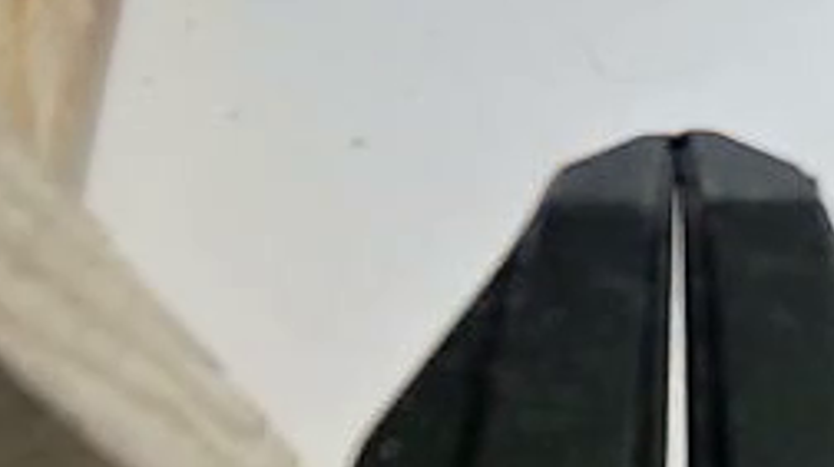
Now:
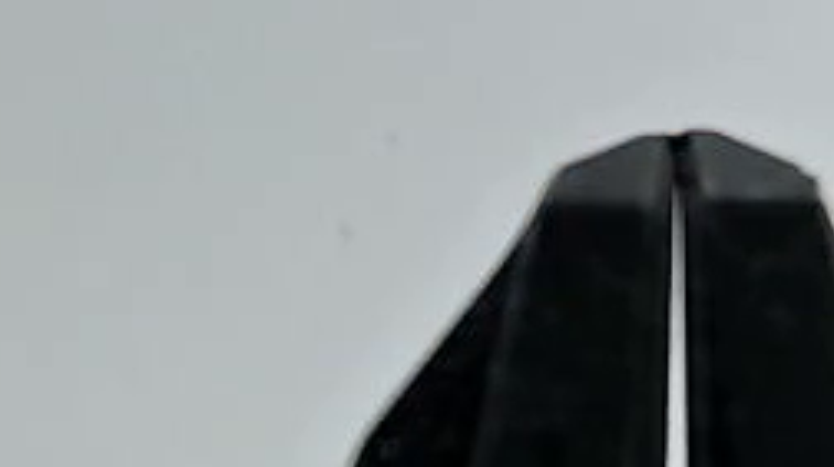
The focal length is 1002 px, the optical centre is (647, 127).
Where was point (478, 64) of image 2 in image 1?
out of view
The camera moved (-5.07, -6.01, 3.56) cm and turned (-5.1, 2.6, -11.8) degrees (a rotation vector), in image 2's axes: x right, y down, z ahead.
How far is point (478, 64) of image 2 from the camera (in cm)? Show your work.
Same point in image 1: out of view, so can't triangulate
Depth ≈ 18.7 cm
